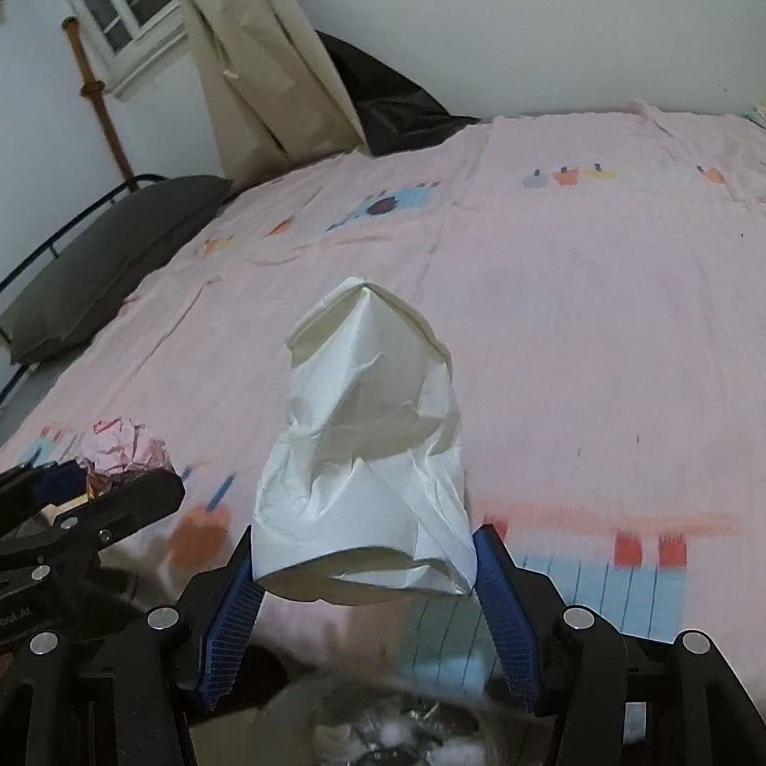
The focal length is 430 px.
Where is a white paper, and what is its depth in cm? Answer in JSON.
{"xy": [359, 512], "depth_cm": 10.1}
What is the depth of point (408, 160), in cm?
61.9
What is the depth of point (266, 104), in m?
0.76
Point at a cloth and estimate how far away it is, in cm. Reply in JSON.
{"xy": [688, 342], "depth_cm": 19.6}
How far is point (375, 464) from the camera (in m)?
0.11
